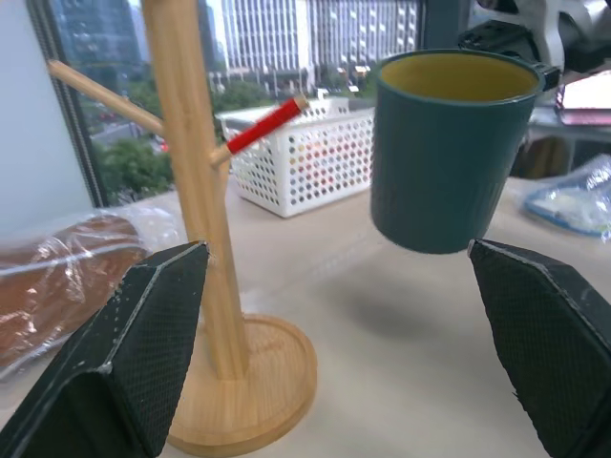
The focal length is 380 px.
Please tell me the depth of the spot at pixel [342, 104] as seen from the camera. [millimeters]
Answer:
approximately 700 millimeters
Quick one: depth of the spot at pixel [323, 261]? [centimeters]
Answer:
approximately 43.6 centimeters
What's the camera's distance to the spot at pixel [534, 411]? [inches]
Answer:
approximately 2.8 inches
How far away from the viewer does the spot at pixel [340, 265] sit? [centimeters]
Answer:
approximately 42.4 centimeters
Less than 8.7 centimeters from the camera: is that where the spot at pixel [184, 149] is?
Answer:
no
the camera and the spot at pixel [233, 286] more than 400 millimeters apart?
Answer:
no
